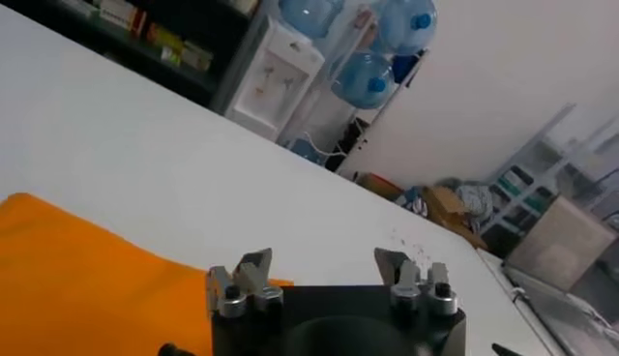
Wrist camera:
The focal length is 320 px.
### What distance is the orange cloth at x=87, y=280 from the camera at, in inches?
10.0

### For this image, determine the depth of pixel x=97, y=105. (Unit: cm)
42.8

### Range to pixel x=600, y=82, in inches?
86.3

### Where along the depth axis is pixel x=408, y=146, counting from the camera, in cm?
230.0

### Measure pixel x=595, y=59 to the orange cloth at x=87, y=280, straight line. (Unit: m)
2.896

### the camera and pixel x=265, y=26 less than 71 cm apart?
No

